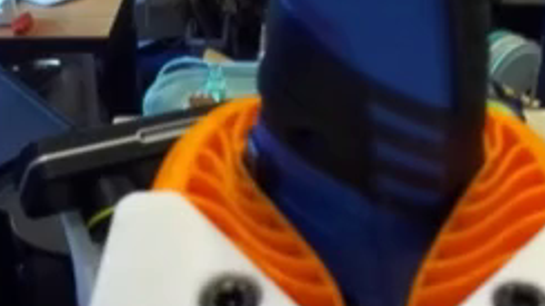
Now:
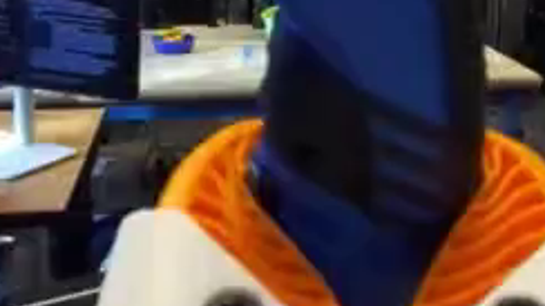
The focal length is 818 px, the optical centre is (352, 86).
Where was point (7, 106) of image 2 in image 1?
out of view
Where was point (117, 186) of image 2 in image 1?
[159, 13]
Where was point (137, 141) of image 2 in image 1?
out of view
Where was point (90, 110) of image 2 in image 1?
out of view
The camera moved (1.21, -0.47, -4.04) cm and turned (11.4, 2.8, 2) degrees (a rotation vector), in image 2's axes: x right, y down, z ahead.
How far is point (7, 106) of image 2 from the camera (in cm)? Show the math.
In image 1: out of view, so can't triangulate
Depth ~ 198.9 cm
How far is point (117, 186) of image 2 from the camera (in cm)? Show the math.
In image 1: (159, 13)
Lens distortion: small
Without the rotation = (159, 13) rotated by (-11.4, -2.8, -2) degrees = (116, 184)
Shift in y = 184 - 186 = -2 px, too small to triangulate
Depth ~ 278.3 cm
